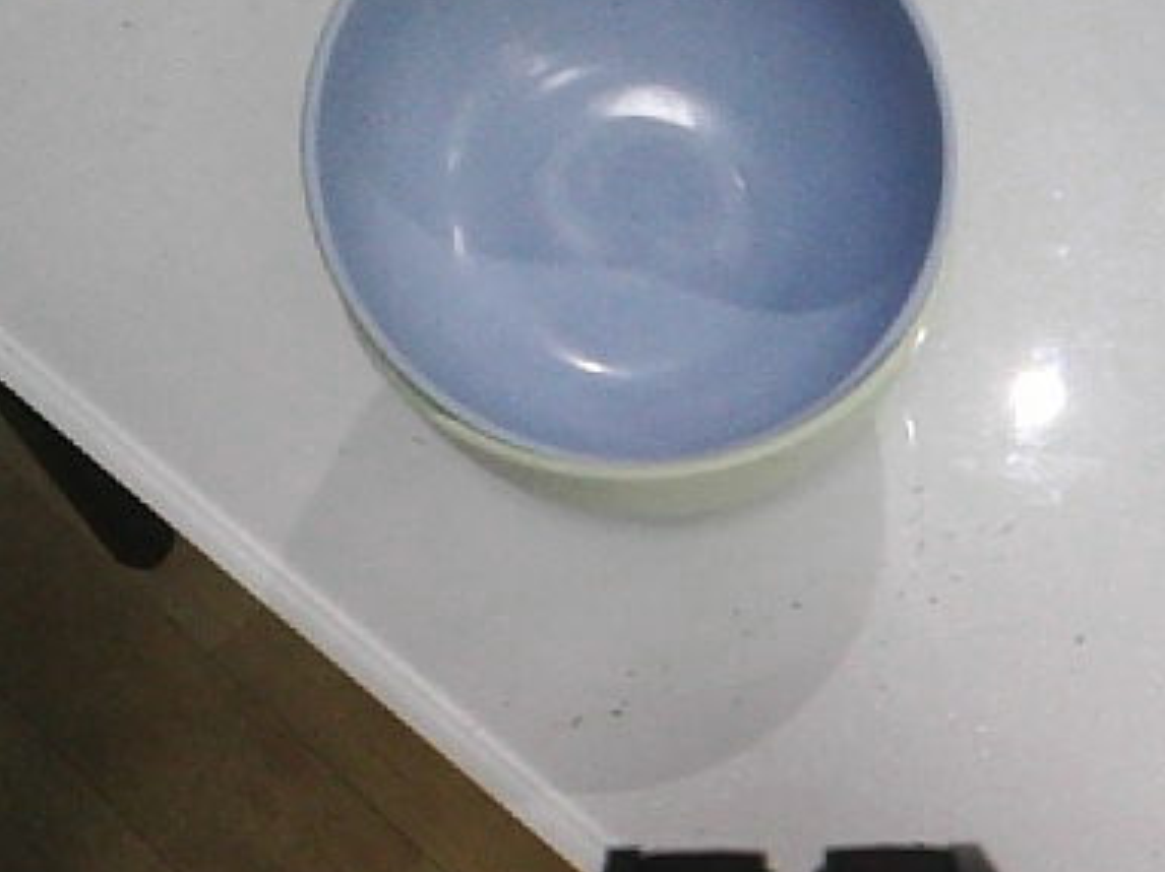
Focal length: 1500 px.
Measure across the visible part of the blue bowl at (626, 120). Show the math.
True span ≈ 13.3 cm
Opposite edges: (306, 167), (946, 167)
Span in pixels = 946 - 306 = 640 px
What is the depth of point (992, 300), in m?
0.387
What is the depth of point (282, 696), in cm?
113.2
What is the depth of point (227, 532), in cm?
36.1
